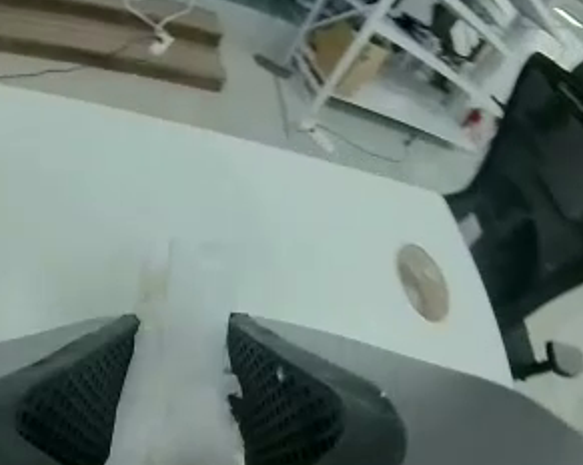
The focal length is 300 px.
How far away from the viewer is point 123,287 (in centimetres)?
11.2

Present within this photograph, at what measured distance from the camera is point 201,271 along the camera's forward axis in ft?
0.449

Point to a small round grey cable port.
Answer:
(423, 281)

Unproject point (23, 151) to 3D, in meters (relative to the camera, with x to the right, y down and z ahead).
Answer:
(-0.129, -0.036, 0.105)

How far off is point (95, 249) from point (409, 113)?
2664mm

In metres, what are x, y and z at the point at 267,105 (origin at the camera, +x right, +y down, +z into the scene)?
(-0.112, -0.742, 1.704)

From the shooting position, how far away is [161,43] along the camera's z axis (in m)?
1.298

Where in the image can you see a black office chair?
[571, 183]

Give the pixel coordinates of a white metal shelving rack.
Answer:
(407, 5)

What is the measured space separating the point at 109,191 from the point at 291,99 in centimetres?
194.9

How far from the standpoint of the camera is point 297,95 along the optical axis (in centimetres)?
194.6

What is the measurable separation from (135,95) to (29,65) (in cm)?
55.8

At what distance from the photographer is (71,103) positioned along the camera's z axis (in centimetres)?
13.3

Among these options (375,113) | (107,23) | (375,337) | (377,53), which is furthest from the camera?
(375,113)

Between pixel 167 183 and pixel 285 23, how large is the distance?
231.8 cm

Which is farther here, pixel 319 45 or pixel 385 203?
pixel 319 45

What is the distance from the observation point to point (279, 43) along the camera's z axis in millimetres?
2038

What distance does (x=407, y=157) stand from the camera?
2.322m

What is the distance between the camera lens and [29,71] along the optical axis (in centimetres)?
88.0

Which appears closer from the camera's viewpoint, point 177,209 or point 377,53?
point 177,209
